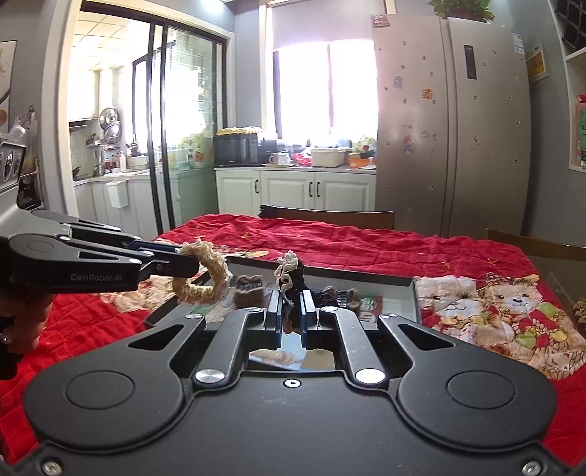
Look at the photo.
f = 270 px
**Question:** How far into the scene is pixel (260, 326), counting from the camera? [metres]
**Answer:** Approximately 0.09m.

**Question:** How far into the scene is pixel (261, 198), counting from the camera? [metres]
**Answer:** Approximately 2.16m.

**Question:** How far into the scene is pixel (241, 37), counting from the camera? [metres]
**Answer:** Approximately 2.17m.

